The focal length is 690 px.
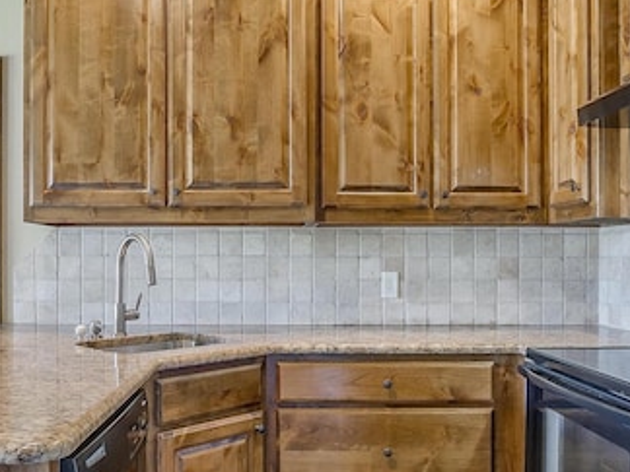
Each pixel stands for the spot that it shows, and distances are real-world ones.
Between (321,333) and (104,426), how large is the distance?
4.23 ft

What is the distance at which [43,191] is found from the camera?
2330 mm

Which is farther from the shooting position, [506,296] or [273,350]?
[506,296]

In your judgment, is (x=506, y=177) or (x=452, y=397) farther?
(x=506, y=177)

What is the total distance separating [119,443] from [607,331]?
6.41ft

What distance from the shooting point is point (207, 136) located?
93.1 inches

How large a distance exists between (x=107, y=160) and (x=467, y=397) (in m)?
1.42

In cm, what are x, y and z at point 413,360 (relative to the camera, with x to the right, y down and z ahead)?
(31, 39, 219)

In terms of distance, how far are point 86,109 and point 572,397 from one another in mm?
1747

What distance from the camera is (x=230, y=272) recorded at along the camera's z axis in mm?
2763

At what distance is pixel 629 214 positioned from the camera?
2237 millimetres

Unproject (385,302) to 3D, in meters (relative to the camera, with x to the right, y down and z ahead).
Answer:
(0.28, 0.27, 2.81)

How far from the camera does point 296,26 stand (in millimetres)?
2377

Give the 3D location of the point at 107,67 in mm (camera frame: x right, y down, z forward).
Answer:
(-709, -575, 2352)

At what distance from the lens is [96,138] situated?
2344 millimetres

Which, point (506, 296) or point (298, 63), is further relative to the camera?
point (506, 296)

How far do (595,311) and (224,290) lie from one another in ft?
4.92

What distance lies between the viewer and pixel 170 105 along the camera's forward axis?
2.36 m

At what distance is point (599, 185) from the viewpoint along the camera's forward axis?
2.27 meters

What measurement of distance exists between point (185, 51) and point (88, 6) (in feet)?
1.20

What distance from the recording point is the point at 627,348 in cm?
207
